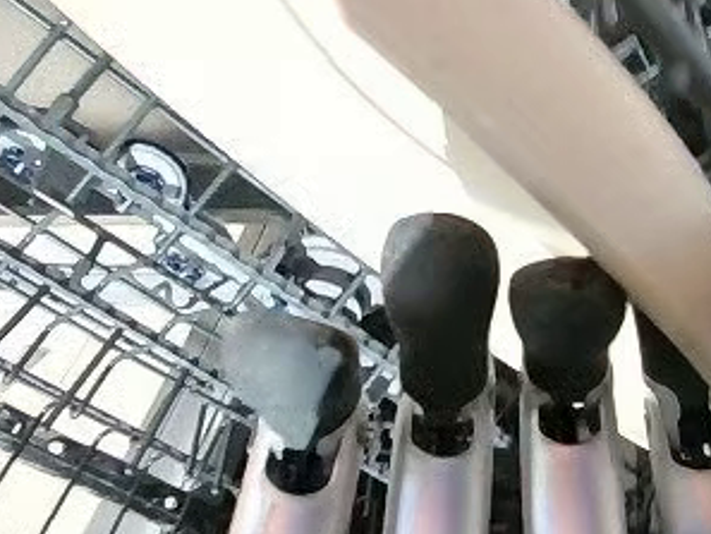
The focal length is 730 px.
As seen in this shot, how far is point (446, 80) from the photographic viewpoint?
69 millimetres

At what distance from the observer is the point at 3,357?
448mm

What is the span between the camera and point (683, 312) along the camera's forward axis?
77 mm

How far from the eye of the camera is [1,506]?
45.8 centimetres

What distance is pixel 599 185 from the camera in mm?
73

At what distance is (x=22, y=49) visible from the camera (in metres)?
0.31

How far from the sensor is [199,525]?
1.619 feet

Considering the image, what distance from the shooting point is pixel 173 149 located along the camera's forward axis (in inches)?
13.01

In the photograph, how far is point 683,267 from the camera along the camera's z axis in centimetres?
7.6
